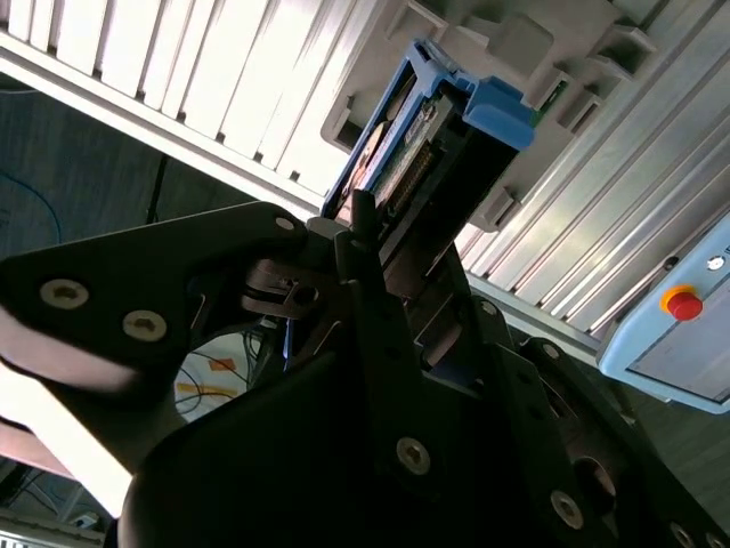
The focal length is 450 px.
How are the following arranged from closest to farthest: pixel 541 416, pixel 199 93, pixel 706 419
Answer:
pixel 541 416 → pixel 199 93 → pixel 706 419

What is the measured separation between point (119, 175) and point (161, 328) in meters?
1.48

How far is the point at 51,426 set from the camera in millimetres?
69

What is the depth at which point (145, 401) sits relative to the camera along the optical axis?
69 mm

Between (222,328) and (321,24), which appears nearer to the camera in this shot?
(222,328)

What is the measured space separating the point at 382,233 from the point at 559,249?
41.1 centimetres

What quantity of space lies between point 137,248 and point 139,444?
0.118 feet

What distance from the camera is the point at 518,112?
11.2cm

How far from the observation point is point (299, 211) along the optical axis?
473 millimetres

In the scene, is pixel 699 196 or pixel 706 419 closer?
pixel 699 196

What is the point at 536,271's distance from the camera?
0.51m

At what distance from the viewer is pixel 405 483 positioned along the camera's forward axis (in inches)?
2.47

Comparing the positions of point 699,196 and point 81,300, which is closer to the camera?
point 81,300

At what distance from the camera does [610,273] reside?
0.51 m

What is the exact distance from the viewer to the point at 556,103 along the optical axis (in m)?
0.40

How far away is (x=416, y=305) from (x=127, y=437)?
9.4 cm

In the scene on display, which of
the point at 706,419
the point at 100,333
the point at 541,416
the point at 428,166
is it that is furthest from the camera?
the point at 706,419

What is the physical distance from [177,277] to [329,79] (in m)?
0.37

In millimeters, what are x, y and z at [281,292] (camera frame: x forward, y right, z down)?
(111, -20, 5)

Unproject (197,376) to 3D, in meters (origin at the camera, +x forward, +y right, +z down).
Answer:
(1.596, -0.589, 0.371)

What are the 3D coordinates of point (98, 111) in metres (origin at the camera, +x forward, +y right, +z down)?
(0.424, -0.252, -0.152)

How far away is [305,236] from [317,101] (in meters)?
0.34

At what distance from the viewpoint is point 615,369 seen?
0.53 metres
